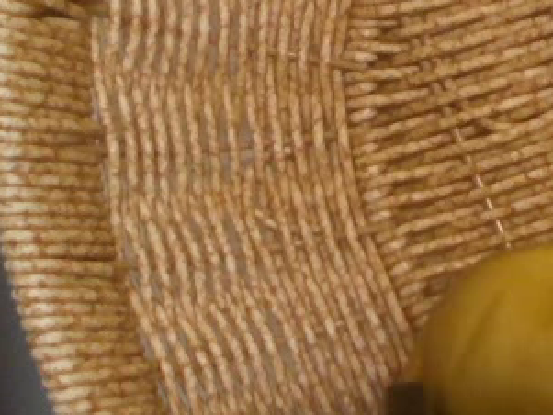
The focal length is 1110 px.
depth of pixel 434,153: 23.4 cm
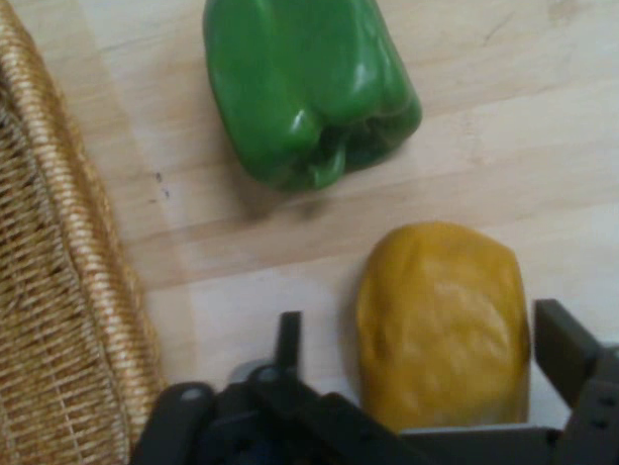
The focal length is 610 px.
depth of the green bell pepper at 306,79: 20.0 cm
